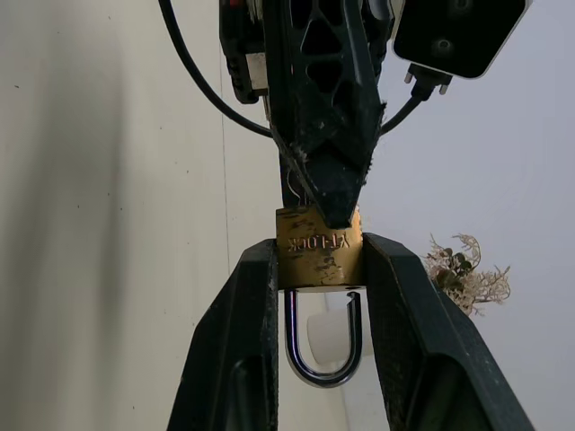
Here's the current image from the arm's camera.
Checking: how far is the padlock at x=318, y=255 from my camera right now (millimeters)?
91mm
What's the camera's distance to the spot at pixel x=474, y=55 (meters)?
0.136m
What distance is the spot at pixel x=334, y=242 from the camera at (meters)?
0.090m
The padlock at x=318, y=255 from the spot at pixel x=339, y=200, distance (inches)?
0.6in
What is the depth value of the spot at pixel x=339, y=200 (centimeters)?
8.6cm
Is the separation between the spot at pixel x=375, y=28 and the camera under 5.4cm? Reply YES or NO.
NO
